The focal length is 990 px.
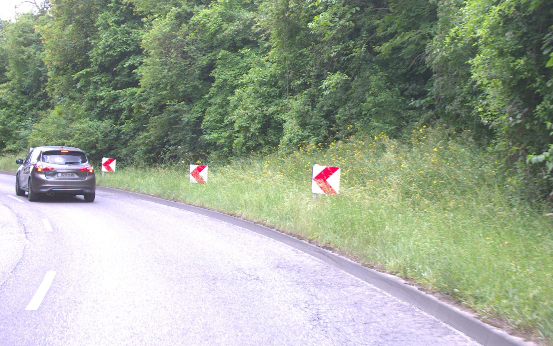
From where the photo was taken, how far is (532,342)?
7.18 meters

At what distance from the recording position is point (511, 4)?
46.3 feet

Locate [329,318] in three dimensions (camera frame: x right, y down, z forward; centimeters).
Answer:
(51, 139, 926)

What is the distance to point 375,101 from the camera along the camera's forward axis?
22848mm

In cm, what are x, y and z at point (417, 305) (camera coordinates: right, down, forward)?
(143, 134, 983)

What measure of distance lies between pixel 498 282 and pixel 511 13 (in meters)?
5.91

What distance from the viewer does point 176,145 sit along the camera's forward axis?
3608 centimetres

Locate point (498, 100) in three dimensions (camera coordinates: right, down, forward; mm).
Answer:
(3852, -1179, 16951)

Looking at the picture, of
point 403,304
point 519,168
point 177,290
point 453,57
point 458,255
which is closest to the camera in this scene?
point 458,255

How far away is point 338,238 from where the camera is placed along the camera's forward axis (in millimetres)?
14369

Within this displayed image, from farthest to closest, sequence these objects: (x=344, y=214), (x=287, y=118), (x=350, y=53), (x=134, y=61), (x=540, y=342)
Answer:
1. (x=134, y=61)
2. (x=287, y=118)
3. (x=350, y=53)
4. (x=344, y=214)
5. (x=540, y=342)

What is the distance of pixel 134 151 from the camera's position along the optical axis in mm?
40205

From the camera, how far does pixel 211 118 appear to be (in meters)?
34.4

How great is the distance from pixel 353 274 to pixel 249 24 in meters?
19.9

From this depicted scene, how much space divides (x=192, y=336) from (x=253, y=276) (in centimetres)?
405

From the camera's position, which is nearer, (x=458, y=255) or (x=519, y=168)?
(x=458, y=255)

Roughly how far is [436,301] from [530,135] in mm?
5866

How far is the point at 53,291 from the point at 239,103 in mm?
20704

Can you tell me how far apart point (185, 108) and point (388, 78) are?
39.9ft

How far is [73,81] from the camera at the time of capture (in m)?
47.3

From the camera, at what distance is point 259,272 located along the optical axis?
41.8 ft

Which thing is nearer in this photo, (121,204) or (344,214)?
(344,214)
